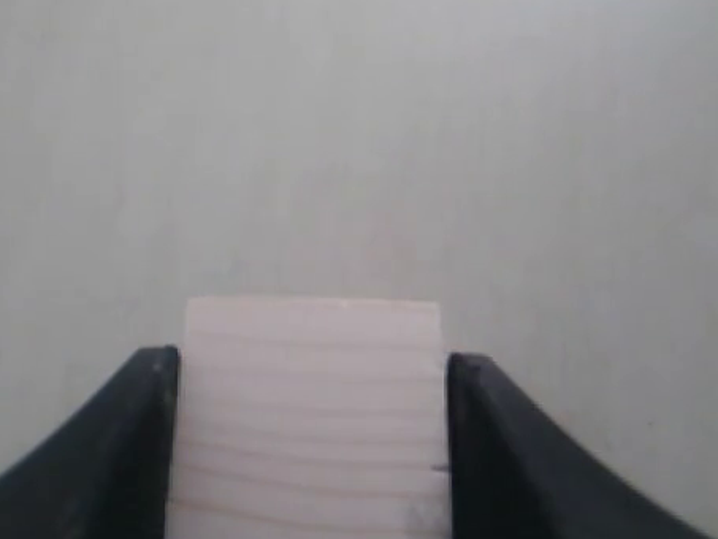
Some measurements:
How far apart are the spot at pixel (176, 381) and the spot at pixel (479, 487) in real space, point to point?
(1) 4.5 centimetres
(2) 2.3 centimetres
1

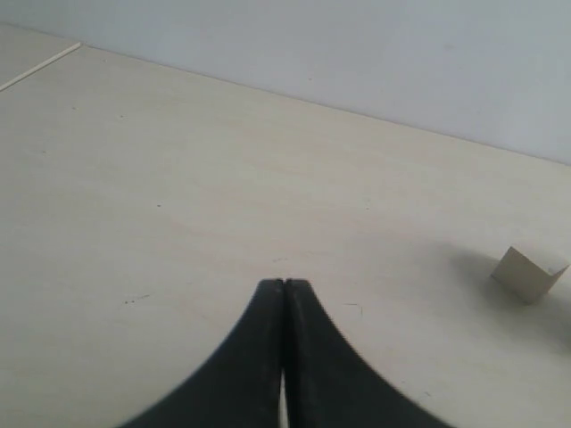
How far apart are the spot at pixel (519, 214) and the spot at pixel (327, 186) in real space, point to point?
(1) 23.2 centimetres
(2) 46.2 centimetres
1

